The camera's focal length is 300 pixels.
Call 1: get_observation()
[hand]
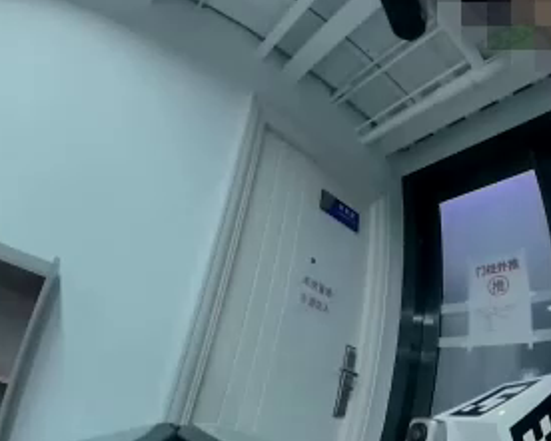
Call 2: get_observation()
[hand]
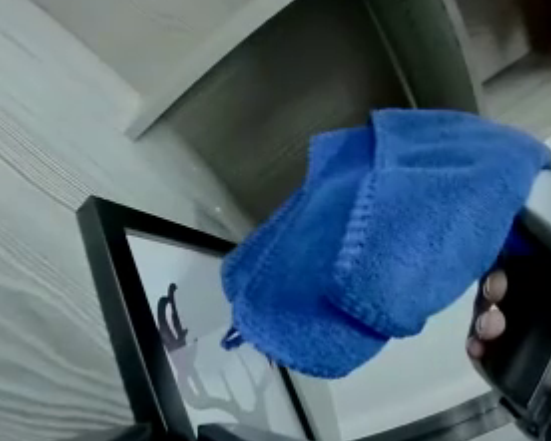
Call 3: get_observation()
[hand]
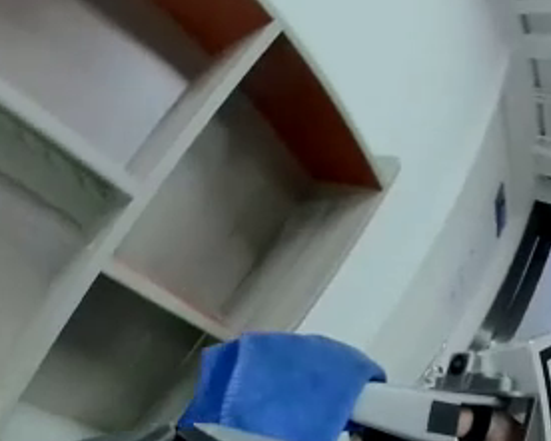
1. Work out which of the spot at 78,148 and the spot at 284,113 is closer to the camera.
The spot at 78,148.
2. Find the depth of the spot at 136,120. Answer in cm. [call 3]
About 33.7 cm.
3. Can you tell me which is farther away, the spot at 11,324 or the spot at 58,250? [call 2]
The spot at 58,250.
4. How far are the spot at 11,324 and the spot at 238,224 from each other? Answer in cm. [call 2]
About 28.4 cm.
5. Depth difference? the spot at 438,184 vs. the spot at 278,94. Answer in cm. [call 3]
About 48.2 cm.
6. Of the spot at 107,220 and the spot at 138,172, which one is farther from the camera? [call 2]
The spot at 138,172.
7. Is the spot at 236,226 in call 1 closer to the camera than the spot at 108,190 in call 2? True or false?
False.
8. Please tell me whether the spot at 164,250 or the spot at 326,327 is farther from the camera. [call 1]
The spot at 326,327.
